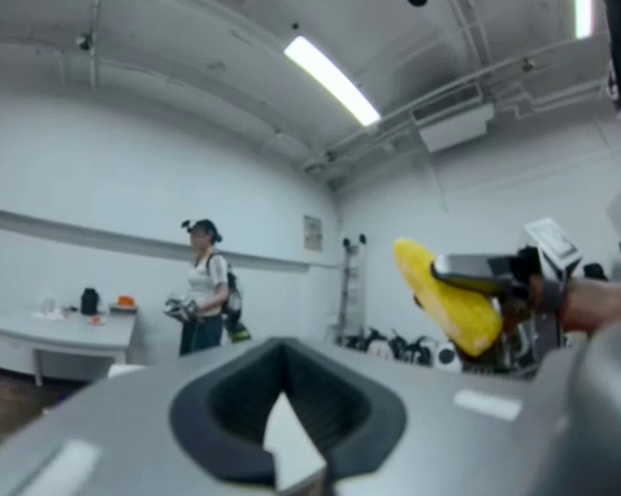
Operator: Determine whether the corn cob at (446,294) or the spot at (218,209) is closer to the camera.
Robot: It looks like the corn cob at (446,294) is nearer.
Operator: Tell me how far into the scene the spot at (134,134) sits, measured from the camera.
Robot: Its depth is about 136.0 centimetres.
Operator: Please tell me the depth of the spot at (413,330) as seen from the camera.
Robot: The depth is 254.7 centimetres.
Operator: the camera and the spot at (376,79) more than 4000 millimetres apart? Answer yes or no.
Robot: no
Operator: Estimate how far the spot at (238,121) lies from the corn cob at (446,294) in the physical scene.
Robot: About 278.1 centimetres.
